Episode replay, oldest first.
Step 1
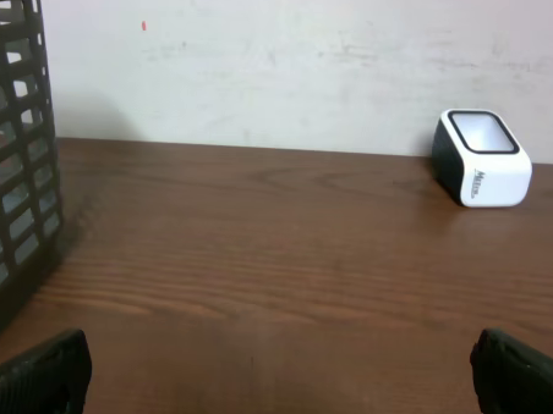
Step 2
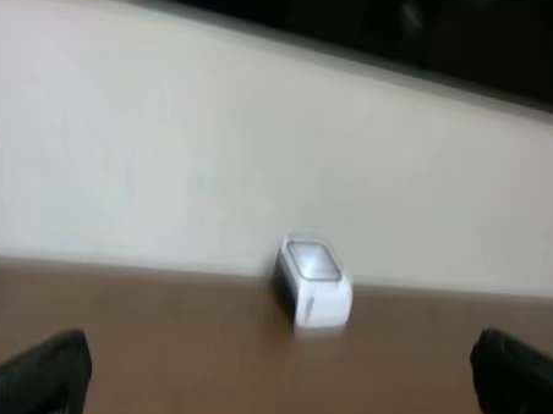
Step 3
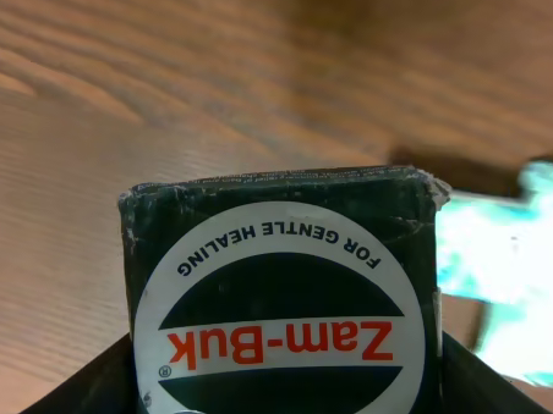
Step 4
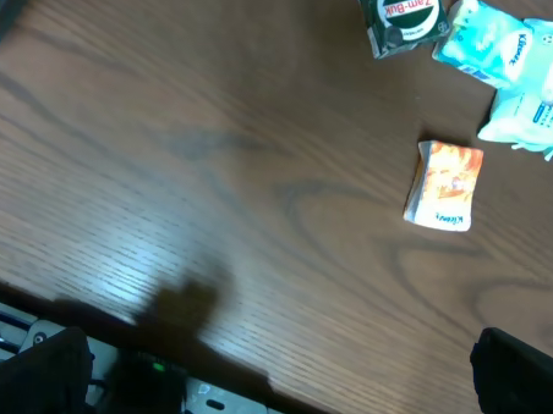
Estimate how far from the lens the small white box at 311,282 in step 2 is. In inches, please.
About 21.4 inches.
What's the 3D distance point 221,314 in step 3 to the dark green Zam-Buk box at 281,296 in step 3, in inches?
About 0.5 inches.
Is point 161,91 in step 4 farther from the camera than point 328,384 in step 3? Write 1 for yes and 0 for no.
1
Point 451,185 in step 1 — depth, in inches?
About 19.6 inches.
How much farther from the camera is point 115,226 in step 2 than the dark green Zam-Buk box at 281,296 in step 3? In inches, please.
20.5 inches.
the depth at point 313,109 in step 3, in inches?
About 8.3 inches.
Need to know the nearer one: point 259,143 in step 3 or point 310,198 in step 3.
Point 310,198 in step 3.
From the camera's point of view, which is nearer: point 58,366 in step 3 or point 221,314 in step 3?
Point 221,314 in step 3.
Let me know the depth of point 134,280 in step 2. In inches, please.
About 22.6 inches.
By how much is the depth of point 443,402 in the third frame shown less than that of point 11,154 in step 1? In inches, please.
7.8 inches.
